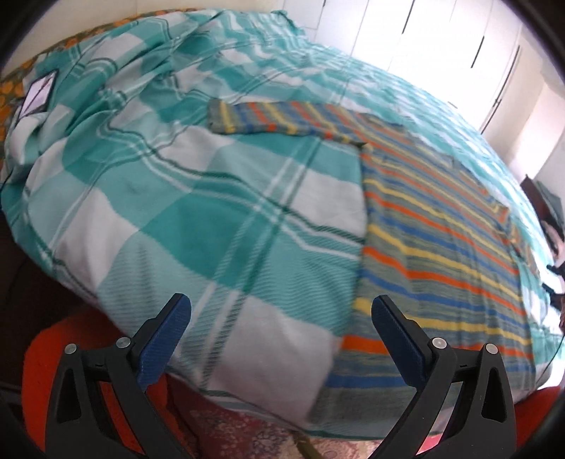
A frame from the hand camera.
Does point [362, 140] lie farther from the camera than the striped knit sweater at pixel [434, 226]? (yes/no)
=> yes
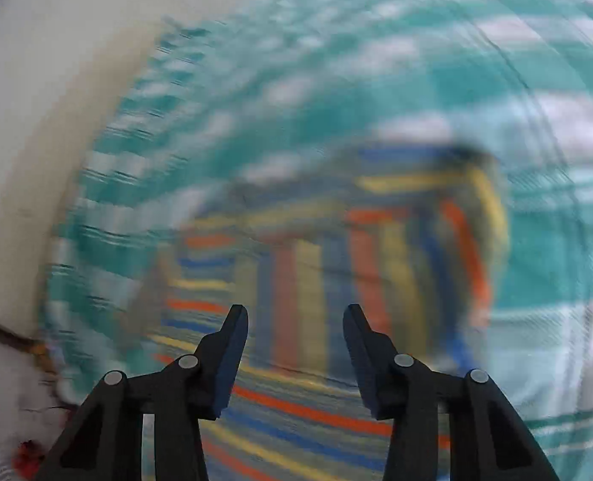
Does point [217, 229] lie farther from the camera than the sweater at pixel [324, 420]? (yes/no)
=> yes
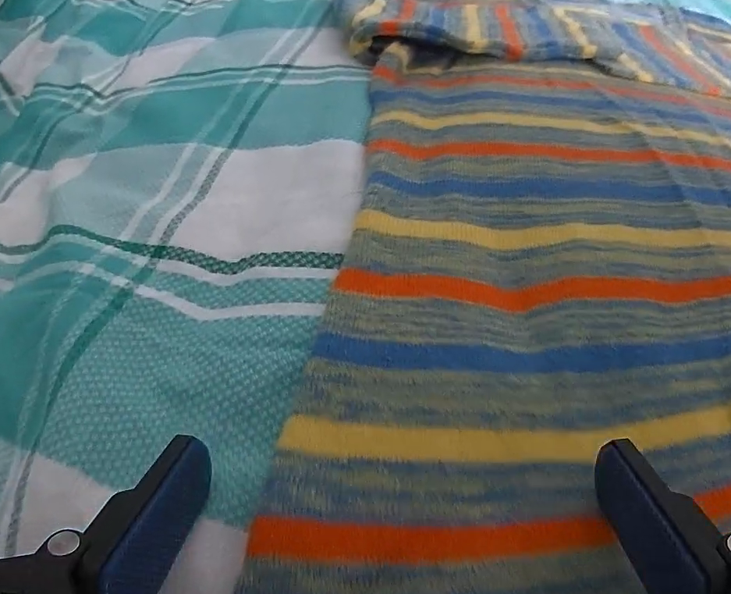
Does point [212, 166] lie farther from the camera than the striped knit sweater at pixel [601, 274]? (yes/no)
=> yes
